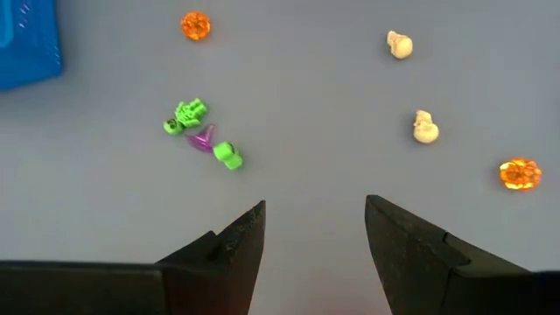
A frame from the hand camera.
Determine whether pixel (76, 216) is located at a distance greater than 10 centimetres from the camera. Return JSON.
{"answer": true}
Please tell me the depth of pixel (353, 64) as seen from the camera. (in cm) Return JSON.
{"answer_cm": 22}
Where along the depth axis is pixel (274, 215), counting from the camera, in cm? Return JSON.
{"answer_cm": 21}
